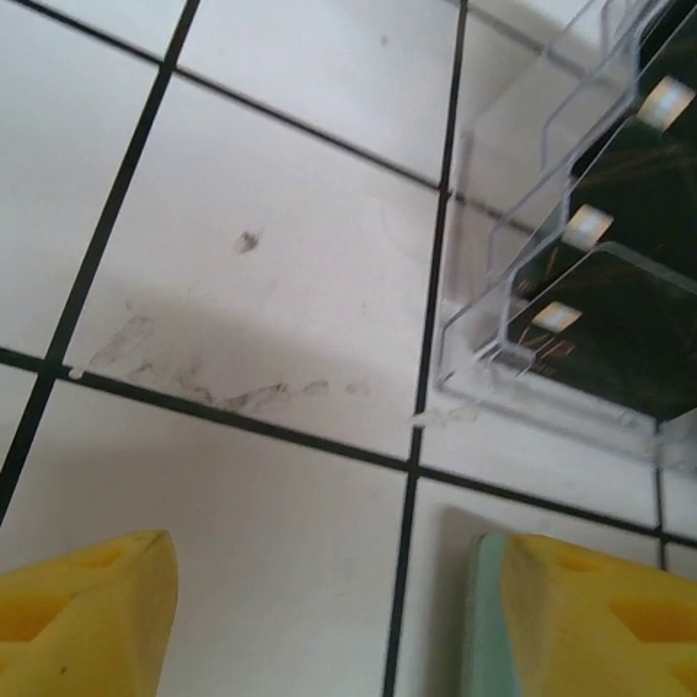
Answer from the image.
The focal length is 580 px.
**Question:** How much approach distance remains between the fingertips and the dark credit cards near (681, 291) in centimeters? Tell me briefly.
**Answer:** The dark credit cards near (681, 291): 7.8 centimetres.

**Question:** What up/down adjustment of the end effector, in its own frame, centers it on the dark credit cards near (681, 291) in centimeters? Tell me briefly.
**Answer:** That's 1.8 centimetres up, gripper frame.

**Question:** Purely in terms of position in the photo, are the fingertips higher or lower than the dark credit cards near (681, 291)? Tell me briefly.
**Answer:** In the photo, the fingertips appear lower than the dark credit cards near (681, 291).

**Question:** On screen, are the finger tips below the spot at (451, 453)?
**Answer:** Yes.

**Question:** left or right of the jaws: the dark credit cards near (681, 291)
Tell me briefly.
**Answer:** Pretty sure it's right.

